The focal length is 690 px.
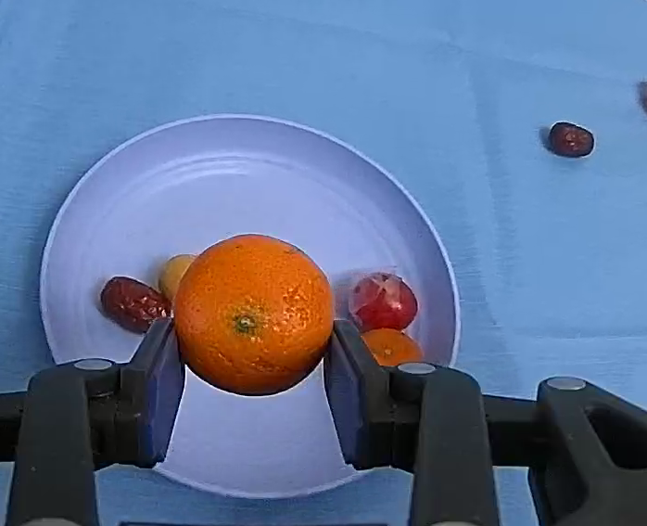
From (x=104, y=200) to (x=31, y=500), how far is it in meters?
0.28

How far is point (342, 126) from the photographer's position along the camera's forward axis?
16.33 inches

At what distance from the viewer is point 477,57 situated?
0.47 metres

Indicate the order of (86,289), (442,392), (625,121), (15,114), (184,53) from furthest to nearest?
(625,121), (184,53), (15,114), (86,289), (442,392)

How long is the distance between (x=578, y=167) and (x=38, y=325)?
352 millimetres

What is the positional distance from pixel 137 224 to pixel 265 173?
0.248 feet

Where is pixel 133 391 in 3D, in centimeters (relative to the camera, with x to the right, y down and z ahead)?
(-2.9, 2.1, 10.3)

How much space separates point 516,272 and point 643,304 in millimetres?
93

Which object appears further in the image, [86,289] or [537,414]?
[86,289]

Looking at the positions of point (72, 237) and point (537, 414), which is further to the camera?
point (72, 237)

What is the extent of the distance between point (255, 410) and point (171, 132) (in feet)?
0.49

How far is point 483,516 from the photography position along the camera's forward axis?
69 mm

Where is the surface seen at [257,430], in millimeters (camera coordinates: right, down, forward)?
(-29, 77, 309)

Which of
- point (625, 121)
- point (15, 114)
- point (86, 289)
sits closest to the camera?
point (86, 289)

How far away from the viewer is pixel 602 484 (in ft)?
0.24

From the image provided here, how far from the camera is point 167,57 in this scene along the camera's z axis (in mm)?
407

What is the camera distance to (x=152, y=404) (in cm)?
10.7

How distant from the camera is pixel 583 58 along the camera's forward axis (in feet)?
1.66

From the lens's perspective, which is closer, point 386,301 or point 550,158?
point 386,301

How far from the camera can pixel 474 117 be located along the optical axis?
0.45 m

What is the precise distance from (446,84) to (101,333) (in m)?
0.28

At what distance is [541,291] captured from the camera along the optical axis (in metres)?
0.39

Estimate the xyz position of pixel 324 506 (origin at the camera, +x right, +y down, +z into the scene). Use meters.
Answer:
(0.002, 0.112, 0.301)
